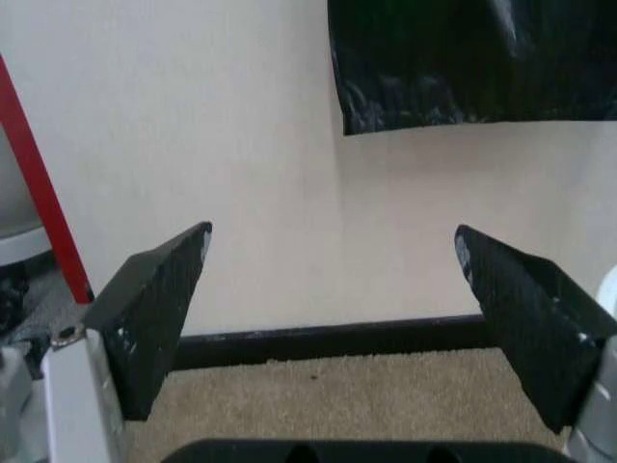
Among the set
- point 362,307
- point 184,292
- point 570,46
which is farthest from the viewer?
point 362,307

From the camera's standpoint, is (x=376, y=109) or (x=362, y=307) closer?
(x=376, y=109)

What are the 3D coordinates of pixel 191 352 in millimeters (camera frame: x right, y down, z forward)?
(-196, 150, 520)

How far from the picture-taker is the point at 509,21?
0.288 metres

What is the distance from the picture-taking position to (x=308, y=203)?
0.428 meters

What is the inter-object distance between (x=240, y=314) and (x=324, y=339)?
14.1 cm

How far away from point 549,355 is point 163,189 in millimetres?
429

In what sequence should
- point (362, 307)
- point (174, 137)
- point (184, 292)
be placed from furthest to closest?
point (362, 307)
point (174, 137)
point (184, 292)

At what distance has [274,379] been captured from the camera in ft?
1.681

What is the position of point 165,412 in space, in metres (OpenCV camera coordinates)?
(-0.224, 0.211, 0.485)

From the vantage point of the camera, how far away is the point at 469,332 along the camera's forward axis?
51.9cm

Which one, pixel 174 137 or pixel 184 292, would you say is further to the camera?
pixel 174 137

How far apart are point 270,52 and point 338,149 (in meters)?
0.121

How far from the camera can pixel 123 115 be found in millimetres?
377

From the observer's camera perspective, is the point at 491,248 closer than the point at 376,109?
Yes

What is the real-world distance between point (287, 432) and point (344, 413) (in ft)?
0.287

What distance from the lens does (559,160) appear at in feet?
1.345

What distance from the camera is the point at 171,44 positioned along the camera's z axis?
1.143 feet

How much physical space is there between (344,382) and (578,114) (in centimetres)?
39.5

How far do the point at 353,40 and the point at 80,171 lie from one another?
1.204 feet

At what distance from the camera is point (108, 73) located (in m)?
0.359

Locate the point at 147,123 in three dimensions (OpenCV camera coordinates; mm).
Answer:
(-198, -102, 382)

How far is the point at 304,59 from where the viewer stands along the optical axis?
358 millimetres
